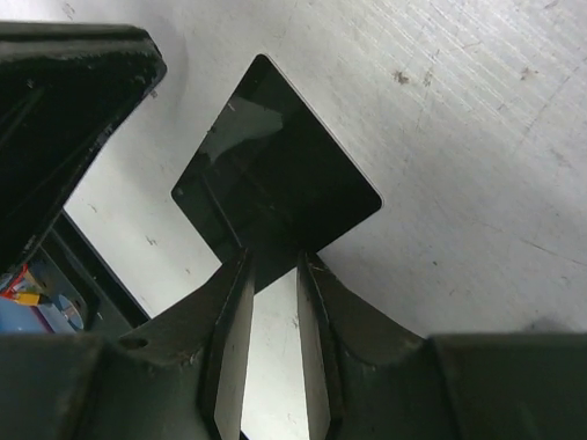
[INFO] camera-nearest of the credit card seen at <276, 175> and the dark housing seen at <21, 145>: the dark housing
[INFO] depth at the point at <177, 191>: 0.182 metres
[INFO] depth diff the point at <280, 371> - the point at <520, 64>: 0.112 metres
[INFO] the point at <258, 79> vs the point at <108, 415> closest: the point at <108, 415>
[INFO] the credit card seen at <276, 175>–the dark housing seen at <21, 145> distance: 0.071 metres
